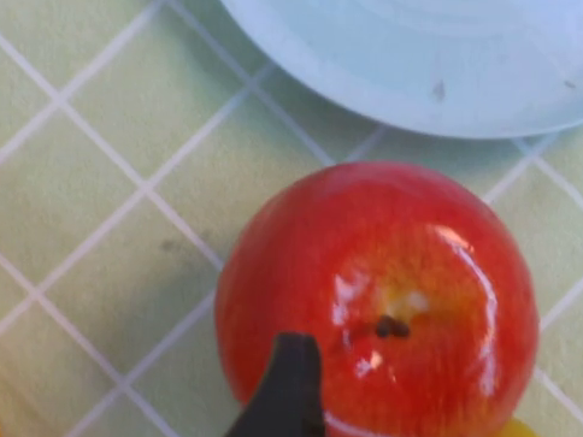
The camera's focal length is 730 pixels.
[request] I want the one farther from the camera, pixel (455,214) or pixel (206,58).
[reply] My answer is pixel (206,58).
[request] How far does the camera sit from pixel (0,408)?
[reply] Its depth is about 8.9 inches.
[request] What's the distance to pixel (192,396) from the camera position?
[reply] Somewhere near 8.9 inches.
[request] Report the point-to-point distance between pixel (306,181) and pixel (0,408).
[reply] Roughly 4.8 inches.
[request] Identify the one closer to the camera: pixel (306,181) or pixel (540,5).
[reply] Closer: pixel (306,181)
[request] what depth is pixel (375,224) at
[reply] Around 6.8 inches.
